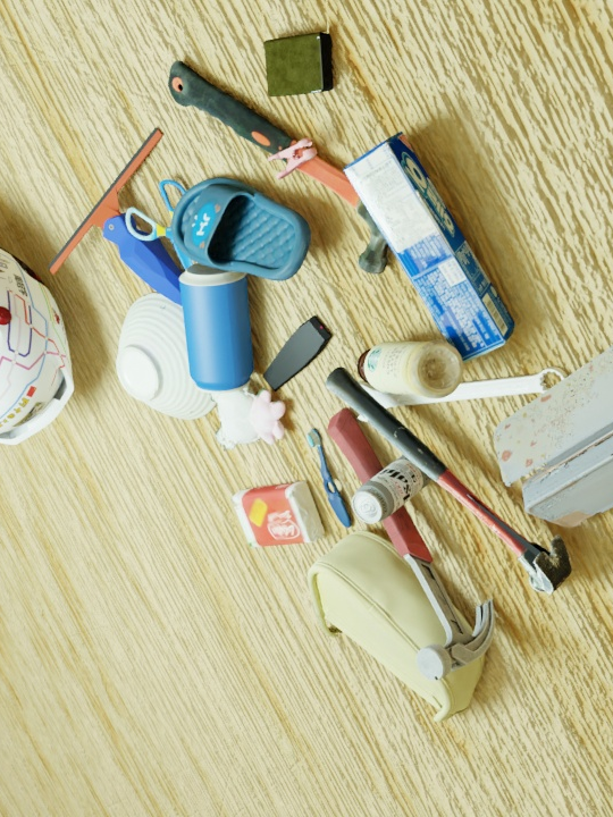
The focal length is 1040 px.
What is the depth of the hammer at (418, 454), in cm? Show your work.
Edges: (342, 367), (564, 580)
Real size across the line of sight ~ 32.3 cm
Size in pixels = sqrt((564 - 342)**2 + (580 - 367)**2) = 308 px
Distance = focal length * real size / size in pixels = 1040 * 32.3 / 308 = 109.1 cm
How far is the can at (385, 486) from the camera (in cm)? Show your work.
Edges: (355, 515), (417, 467)
Real size across the line of sight ~ 8.6 cm
Size in pixels = sqrt((417 - 355)**2 + (515 - 467)**2) = 78 px
Distance = focal length * real size / size in pixels = 1040 * 8.6 / 78 = 114.7 cm
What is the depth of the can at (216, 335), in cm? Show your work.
Edges: (211, 267), (222, 391)
Real size across the line of sight ~ 14.9 cm
Size in pixels = sqrt((222 - 211)**2 + (391 - 267)**2) = 124 px
Distance = focal length * real size / size in pixels = 1040 * 14.9 / 124 = 125.0 cm
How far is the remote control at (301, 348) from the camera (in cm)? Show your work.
Edges: (266, 382), (325, 324)
Real size across the line of sight ~ 9.8 cm
Size in pixels = sqrt((325 - 266)**2 + (382 - 324)**2) = 83 px
Distance = focal length * real size / size in pixels = 1040 * 9.8 / 83 = 122.8 cm
